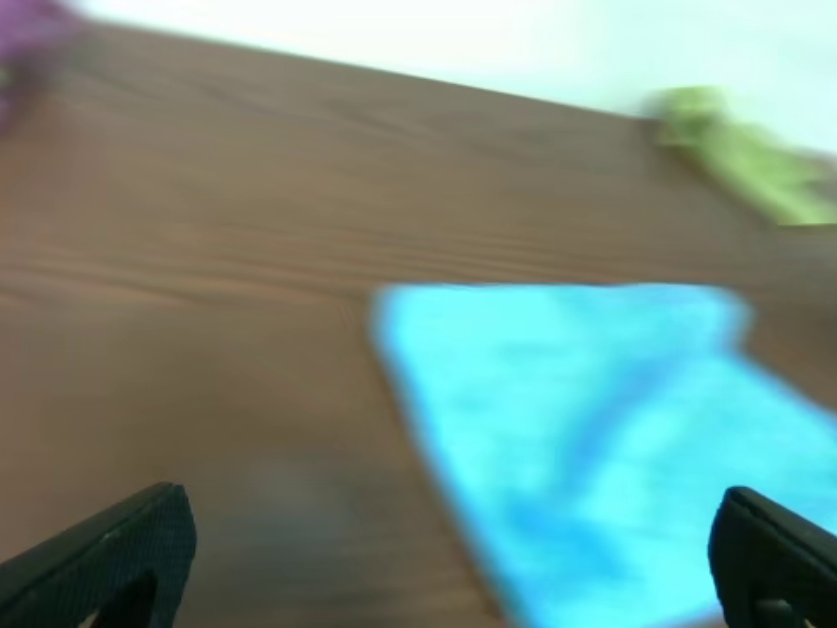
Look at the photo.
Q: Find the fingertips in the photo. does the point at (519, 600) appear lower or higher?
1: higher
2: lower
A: 2: lower
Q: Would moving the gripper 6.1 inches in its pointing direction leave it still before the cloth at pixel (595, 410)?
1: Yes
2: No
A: 1: Yes
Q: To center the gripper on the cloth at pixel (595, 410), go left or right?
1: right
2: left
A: 1: right
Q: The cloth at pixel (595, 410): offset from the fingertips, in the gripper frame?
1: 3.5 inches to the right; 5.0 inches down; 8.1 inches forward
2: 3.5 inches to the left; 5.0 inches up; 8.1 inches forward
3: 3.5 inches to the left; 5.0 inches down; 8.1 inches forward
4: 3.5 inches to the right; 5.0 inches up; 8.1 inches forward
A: 1: 3.5 inches to the right; 5.0 inches down; 8.1 inches forward
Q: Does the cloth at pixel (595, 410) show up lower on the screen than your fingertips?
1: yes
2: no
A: 2: no
